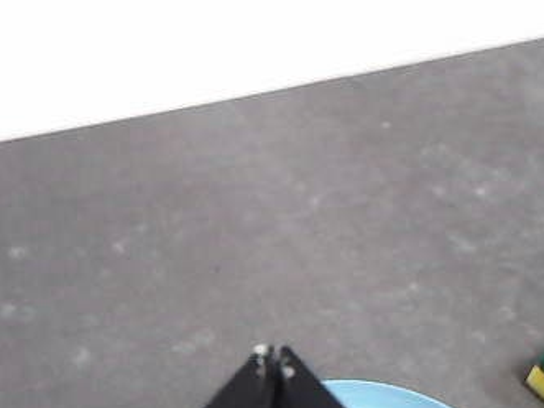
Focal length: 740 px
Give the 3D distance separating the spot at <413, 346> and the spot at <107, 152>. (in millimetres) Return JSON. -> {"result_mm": 386}
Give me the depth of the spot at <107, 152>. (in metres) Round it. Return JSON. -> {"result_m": 0.76}
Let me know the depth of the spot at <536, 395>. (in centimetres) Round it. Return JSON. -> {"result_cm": 50}
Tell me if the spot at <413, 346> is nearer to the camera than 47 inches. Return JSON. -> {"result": true}
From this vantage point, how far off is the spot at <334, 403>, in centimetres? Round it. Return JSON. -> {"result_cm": 10}
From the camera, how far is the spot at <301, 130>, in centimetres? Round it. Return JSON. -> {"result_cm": 80}
